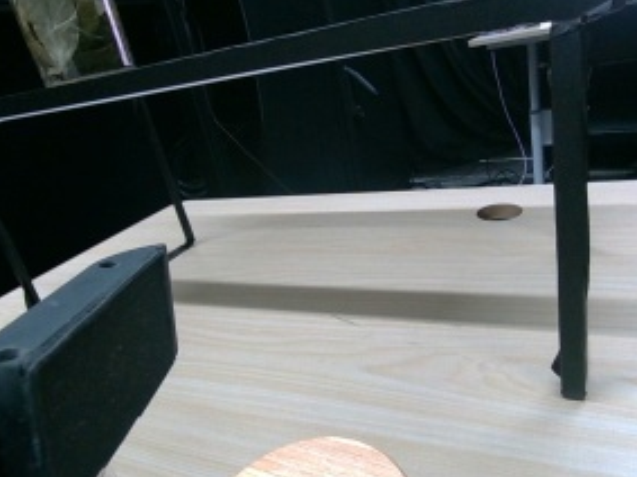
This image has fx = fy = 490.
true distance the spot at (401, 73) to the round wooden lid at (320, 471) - 93 in.
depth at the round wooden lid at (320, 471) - 6 in.
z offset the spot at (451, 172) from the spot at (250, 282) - 77 in.
